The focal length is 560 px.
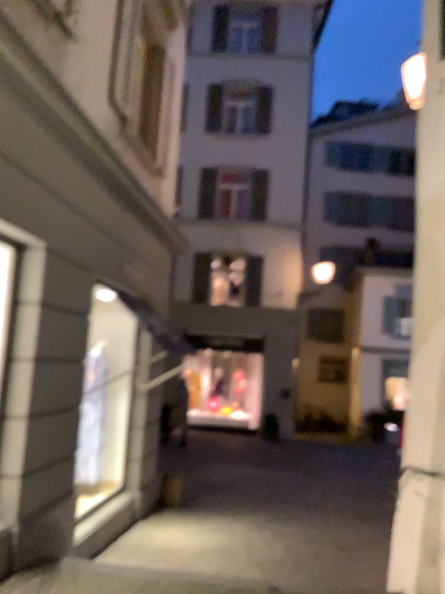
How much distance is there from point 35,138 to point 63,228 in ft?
2.59

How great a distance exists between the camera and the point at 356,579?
406 centimetres

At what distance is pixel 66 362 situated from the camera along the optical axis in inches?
172

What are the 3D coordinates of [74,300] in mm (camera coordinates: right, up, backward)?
(-1201, -31, -4499)

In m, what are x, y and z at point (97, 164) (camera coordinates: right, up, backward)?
(-1.07, 1.13, -4.73)

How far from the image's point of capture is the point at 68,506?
4353 millimetres

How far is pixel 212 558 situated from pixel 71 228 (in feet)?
8.99

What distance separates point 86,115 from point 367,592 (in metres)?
4.17

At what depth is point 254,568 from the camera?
406 centimetres

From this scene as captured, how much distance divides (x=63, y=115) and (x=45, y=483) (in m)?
2.68

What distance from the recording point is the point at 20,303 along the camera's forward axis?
4.02 m

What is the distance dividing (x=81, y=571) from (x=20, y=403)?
1211 millimetres

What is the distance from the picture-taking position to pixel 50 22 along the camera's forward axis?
390cm

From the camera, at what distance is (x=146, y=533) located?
4791mm

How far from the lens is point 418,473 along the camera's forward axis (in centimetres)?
419

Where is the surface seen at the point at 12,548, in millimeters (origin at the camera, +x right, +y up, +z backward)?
(-1426, -1702, -3769)

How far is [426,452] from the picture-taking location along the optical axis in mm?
4184
